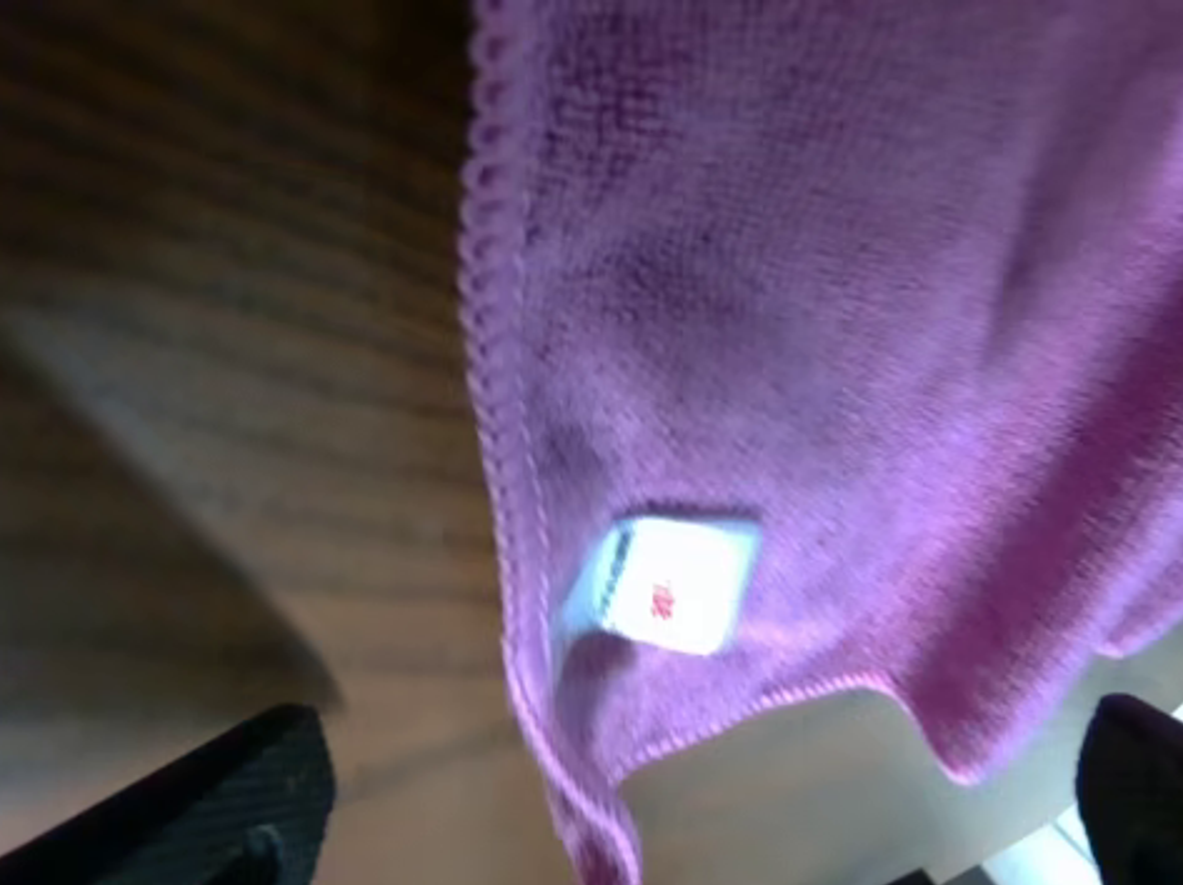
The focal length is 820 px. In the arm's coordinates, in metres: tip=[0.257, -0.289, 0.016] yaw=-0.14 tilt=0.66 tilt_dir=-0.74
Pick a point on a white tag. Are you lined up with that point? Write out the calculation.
White tag: pixel (659, 591)
Where the gripper would land, going straight down: (599, 614)
Offset right in the image ~ 0.008 m
Offset up in the image ~ -0.001 m
Image right, in the arm's axes = (cos(yaw), sin(yaw)) = (cos(-0.14), sin(-0.14)) = (0.990, -0.140)
Image up, in the arm's axes = (-sin(yaw), cos(yaw)) = (0.140, 0.990)
Move = offset right * image right + offset up * image up = 0.008 * (0.990, -0.140) + (-0.001) * (0.140, 0.990) = (0.008, -0.002) m
New position = tip + move = (0.257, -0.289) + (0.008, -0.002) = (0.265, -0.291) m
Distance to move = sqrt(0.008**2 + (-0.002)**2) = 0.008 m
Lined up (within 0.02 m)? 0.008 < 0.02, so yes
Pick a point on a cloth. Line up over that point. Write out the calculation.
Cloth: pixel (969, 286)
Where the gripper would land, going straight down: (599, 614)
Offset right in the image ~ 0.061 m
Offset up in the image ~ 0.028 m
Image right, in the arm's axes = (cos(yaw), sin(yaw)) = (cos(-0.14), sin(-0.14)) = (0.990, -0.140)
Image up, in the arm's axes = (-sin(yaw), cos(yaw)) = (0.140, 0.990)
Move = offset right * image right + offset up * image up = 0.061 * (0.990, -0.140) + 0.028 * (0.140, 0.990) = (0.064, 0.019) m
New position = tip + move = (0.257, -0.289) + (0.064, 0.019) = (0.321, -0.270) m
Distance to move = sqrt(0.064**2 + 0.019**2) = 0.067 m
Lined up to begin with (within 0.02 m)? 0.067 >= 0.02, so no
